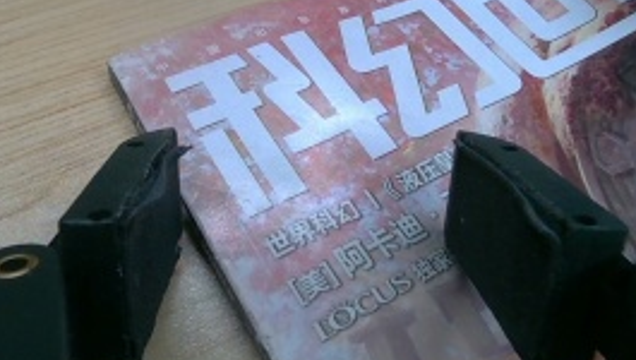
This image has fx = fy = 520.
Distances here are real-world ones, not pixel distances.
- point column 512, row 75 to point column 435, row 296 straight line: 6.9cm
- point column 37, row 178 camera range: 10.5cm
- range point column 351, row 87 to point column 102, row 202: 7.6cm
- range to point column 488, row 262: 8.5cm
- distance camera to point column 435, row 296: 10.2cm
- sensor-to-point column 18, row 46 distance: 12.2cm
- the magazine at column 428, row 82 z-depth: 13.4cm
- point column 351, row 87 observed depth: 12.9cm
